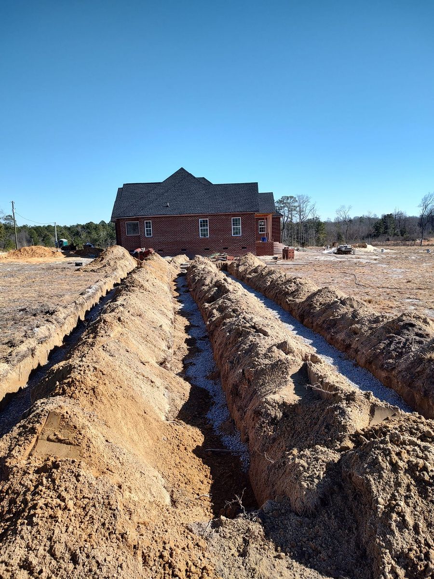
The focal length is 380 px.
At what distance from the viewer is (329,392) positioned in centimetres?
433

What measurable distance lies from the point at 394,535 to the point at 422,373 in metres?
3.79

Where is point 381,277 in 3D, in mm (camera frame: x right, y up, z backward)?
(7656, 551, -17703)

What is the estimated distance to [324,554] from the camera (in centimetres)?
273

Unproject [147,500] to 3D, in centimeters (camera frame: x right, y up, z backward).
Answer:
(-59, -178, -321)

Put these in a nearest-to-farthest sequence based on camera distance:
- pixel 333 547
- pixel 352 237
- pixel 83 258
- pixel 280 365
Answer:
pixel 333 547 < pixel 280 365 < pixel 83 258 < pixel 352 237

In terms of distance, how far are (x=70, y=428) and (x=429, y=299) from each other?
455 inches

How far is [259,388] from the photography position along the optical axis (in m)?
5.11

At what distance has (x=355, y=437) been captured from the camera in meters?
3.62

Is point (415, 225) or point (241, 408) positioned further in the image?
point (415, 225)

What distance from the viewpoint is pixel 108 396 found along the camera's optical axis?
4520 millimetres

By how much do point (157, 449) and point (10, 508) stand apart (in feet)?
5.89

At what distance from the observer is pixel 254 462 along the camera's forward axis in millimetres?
4207

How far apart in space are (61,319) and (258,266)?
11.6 m

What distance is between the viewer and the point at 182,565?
8.48 feet

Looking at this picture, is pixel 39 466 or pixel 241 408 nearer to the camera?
pixel 39 466

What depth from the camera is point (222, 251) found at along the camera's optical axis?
28.2 meters

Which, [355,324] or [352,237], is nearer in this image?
[355,324]

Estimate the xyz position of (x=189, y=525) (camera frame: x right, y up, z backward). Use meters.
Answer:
(-0.22, -1.91, -3.07)

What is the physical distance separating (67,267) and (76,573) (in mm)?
21721

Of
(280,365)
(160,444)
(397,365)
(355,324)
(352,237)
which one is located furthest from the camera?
(352,237)

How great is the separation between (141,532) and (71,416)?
1.34 m

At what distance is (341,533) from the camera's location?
286 cm
